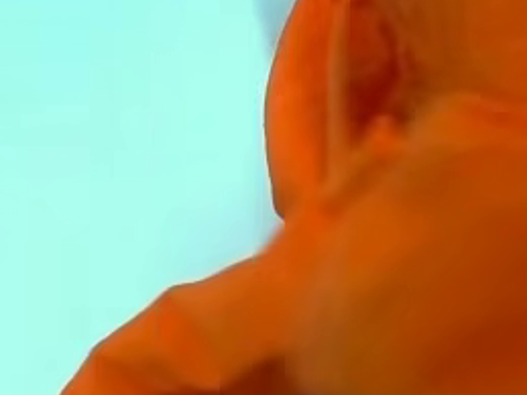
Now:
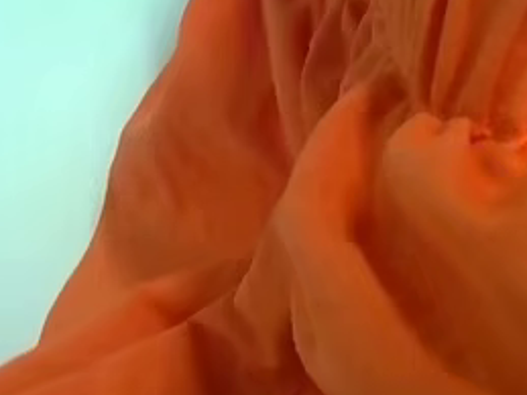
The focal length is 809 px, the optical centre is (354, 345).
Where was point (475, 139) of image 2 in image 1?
moved
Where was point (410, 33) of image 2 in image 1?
moved
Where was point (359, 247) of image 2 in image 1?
moved
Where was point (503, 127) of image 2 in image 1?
moved
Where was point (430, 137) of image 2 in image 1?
moved
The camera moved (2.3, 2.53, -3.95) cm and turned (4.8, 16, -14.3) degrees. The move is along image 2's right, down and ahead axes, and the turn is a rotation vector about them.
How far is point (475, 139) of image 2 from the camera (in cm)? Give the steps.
Same point in image 1: it moved, so can't triangulate
Estimated depth ≈ 7.3 cm
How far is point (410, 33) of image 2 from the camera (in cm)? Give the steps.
Same point in image 1: it moved, so can't triangulate
Estimated depth ≈ 7.8 cm
